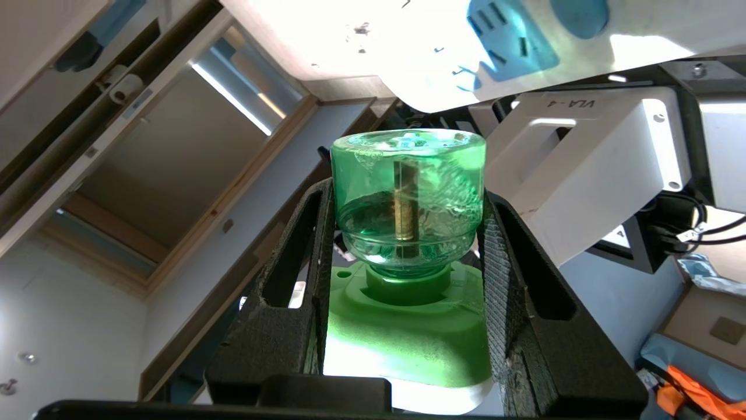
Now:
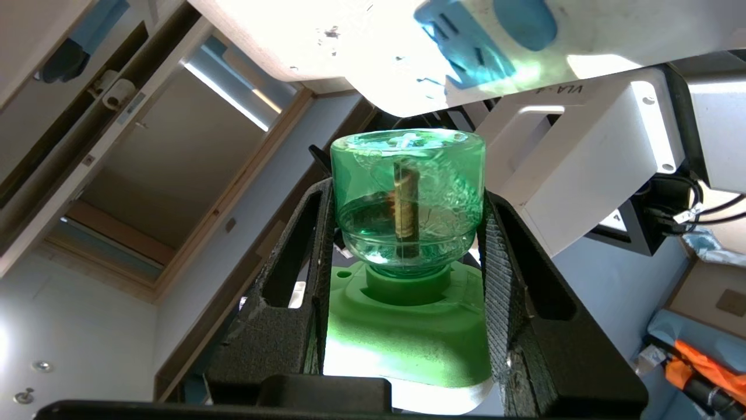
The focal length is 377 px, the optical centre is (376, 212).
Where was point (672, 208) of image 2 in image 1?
[676, 227]
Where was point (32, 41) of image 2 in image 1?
[61, 23]
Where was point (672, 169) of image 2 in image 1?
[678, 187]
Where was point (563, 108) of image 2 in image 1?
[574, 122]
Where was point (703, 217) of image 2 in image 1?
[706, 237]
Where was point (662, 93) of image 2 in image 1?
[673, 111]
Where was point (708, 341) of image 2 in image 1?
[701, 368]
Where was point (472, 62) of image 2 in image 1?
[514, 53]
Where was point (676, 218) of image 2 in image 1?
[679, 237]
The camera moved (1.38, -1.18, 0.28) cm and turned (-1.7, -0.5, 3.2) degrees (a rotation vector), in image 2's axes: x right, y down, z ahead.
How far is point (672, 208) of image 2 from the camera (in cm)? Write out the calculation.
Match in image 1: (676, 227)
Lens distortion: small
Corrected for the turn = (676, 227) rotated by (1.7, 0.5, -3.2) degrees = (681, 199)
Shift in x = 681 - 672 = 9 px, too small to triangulate
Depth ≈ 46.1 cm
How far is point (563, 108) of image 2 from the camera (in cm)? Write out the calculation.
Match in image 1: (574, 122)
Lens distortion: small
Corrected for the turn = (574, 122) rotated by (1.7, 0.5, -3.2) degrees = (574, 98)
Shift in x = 574 - 563 = 11 px
Pixels from centre = 574 - 376 = 198 px
Depth = (focal length · move right - pixels from centre · move ahead) / shift = (377 · 1.38 - 198 · 0.28) / 11 = (520.26 - 55.44) / 11 = 464.82 / 11 = 42.3 cm
